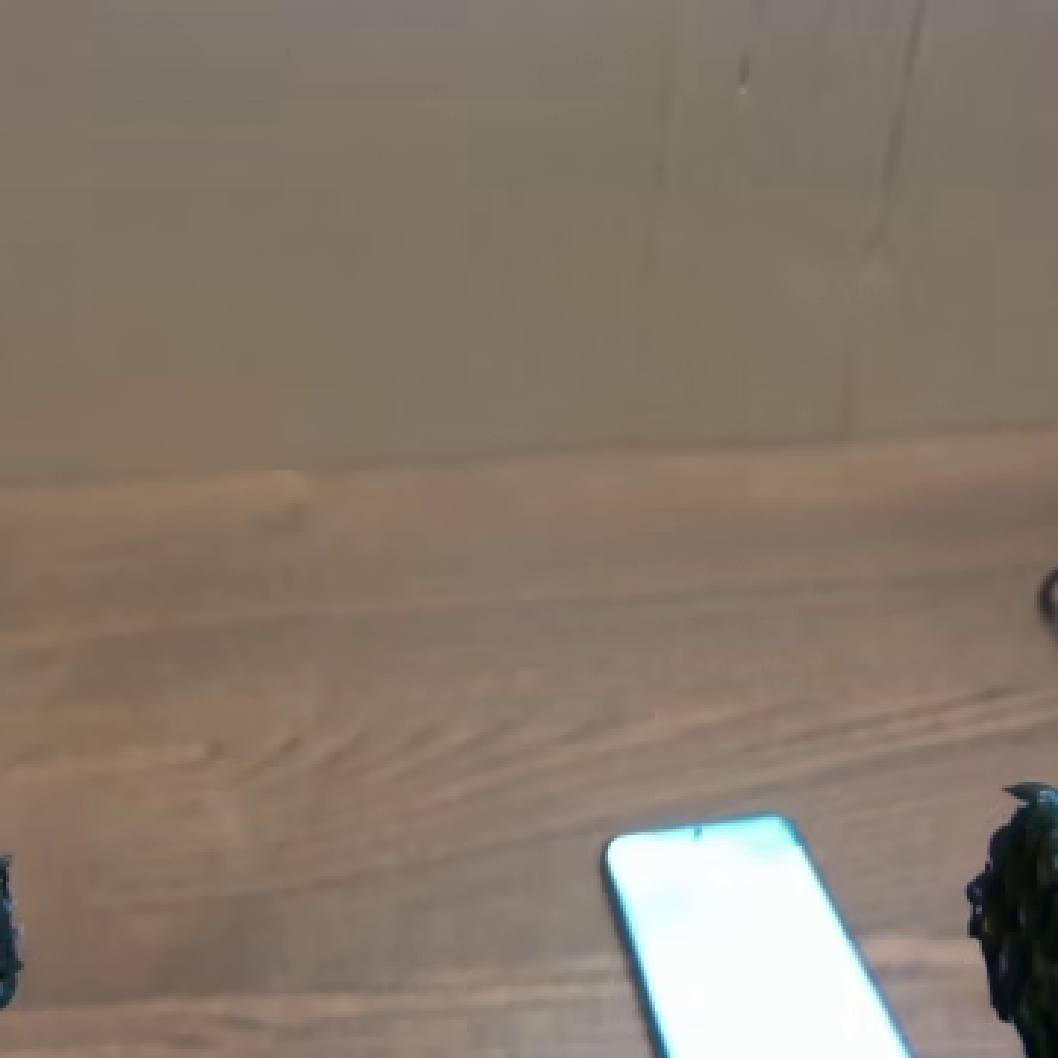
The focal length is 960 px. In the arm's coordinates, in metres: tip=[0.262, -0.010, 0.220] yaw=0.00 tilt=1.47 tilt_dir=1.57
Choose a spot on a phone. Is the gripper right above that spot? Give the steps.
Phone: pixel (756, 988)
Going straight down, the gripper lands: below the picture
Error right in the picture ~ 0.095 m
Error up in the picture ~ 0.123 m
Picture right, in the arm's axes = (cos(yaw), sin(yaw)) = (cos(0.00), sin(0.00)) = (1.000, 0.000)
Picture up, in the arm's axes = (-sin(yaw), cos(yaw)) = (0.000, 1.000)
Move = error right * picture right + error up * picture up = 0.095 * (1.000, 0.000) + 0.123 * (0.000, 1.000) = (0.095, 0.123) m
New position = tip + move = (0.262, -0.010) + (0.095, 0.123) = (0.357, 0.113) m
Length of the move = sqrt(0.095**2 + 0.123**2) = 0.155 m
Lined up (within 0.02 m)? 0.155 >= 0.02, so no
